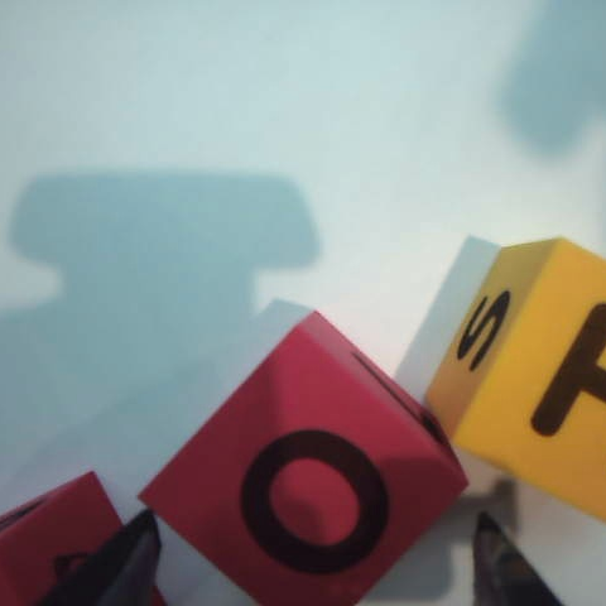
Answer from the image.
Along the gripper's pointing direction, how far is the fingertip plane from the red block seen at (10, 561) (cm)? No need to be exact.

2 centimeters

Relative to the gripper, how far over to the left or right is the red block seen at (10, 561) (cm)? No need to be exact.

Left: 7 centimeters

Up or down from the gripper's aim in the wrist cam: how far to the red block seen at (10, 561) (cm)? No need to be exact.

Down: 3 centimeters

